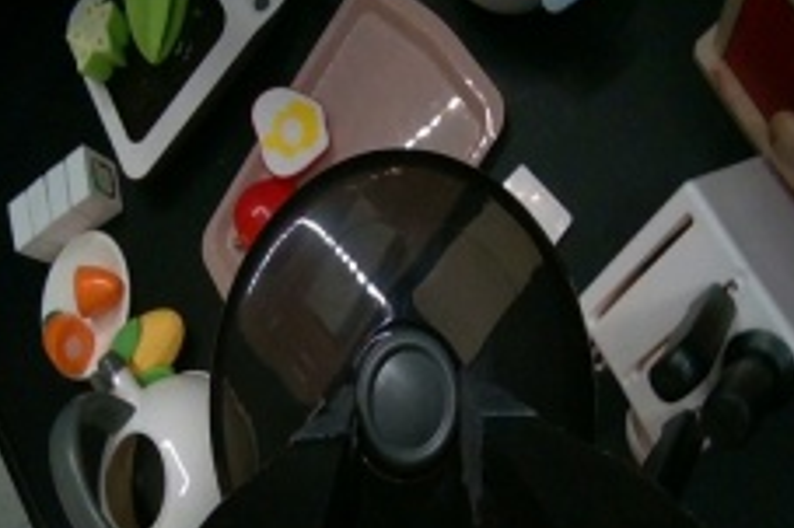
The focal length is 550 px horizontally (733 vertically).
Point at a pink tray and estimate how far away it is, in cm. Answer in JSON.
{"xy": [376, 75], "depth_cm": 41.3}
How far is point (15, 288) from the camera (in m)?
0.523
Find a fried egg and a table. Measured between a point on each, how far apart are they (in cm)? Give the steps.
Fried egg: at (292, 131), depth ≈ 40.5 cm
Table: at (655, 110), depth ≈ 34.2 cm
Gap in the image plane ≈ 23.9 cm
Depth gap = 40.5 - 34.2 = 6.3 cm
Straight-line distance = sqrt(gap in the image plane^2 + depth gap^2) = sqrt(23.9^2 + 6.3^2) = 24.7 cm
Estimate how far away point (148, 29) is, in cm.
44.4
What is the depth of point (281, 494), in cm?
9.2
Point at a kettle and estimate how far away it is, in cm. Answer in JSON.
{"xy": [148, 459], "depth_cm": 38.0}
